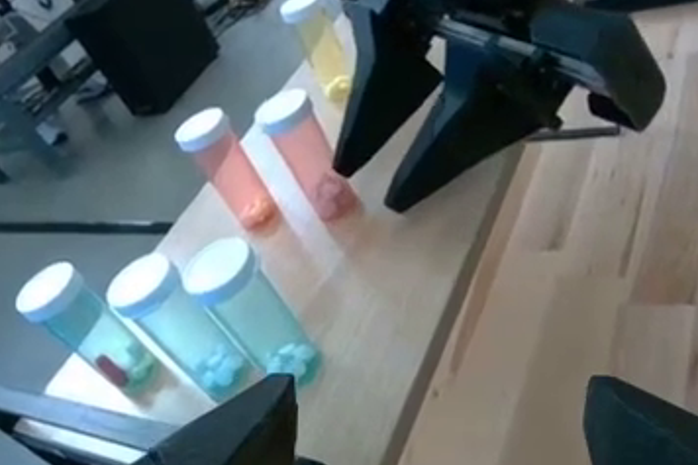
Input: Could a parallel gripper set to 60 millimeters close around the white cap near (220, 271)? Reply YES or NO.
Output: YES
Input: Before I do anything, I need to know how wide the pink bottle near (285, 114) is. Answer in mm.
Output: ~22 millimeters
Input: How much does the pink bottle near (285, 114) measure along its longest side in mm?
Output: ~64 millimeters
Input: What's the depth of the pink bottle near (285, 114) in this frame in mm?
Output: ~277 millimeters
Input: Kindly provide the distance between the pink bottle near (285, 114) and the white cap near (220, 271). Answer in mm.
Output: ~92 millimeters
